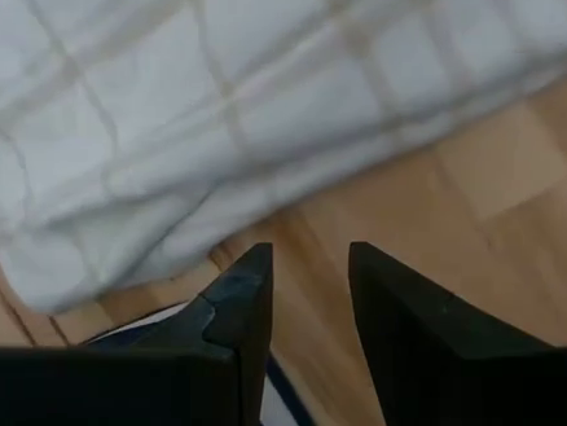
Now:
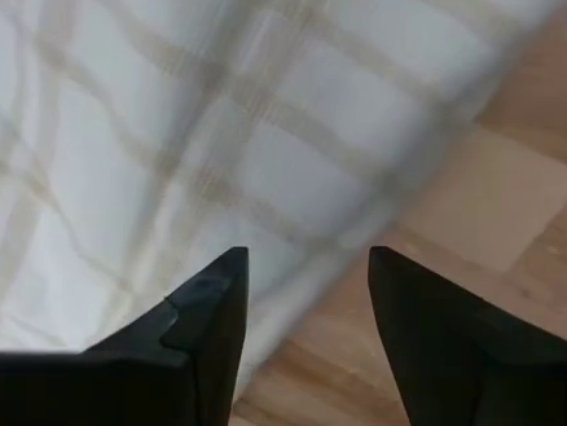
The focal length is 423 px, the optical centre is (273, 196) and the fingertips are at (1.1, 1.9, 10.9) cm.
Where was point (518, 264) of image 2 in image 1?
[493, 220]
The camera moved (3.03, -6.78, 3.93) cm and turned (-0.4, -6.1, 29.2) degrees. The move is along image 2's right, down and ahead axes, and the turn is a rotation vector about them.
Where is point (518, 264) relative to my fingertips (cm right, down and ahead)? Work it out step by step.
Same point in image 1: (493, 220)
Lens distortion: small
Corrected for the turn = (493, 220) rotated by (0.4, 6.1, -29.2) degrees = (534, 89)
Disparity in y = 89 - 264 = -175 px
Pixels from centre = 89 - 196 = -107 px
Depth = (focal length * move down - pixels from centre * move ahead) / disparity = (423 * (-6.78) - (-107) * 3.93) / (-175) = (-2867.94 - (-420.51)) / (-175) = -2447.43 / (-175) = 14.0 cm
Right of the camera = (x - centre x) * depth / focal length = (518 - 273) * 14.0 / 423 = 8.1 cm
Down from the camera = (y - centre y) * depth / focal length = (264 - 196) * 14.0 / 423 = 2.3 cm
Offset = (right, down, depth) - fingertips = (8.1, 2.3, 14.0) - (1.1, 1.9, 10.9) = (7.0, 0.4, 3.1) cm
Would the fingertips close on that exact spot? no
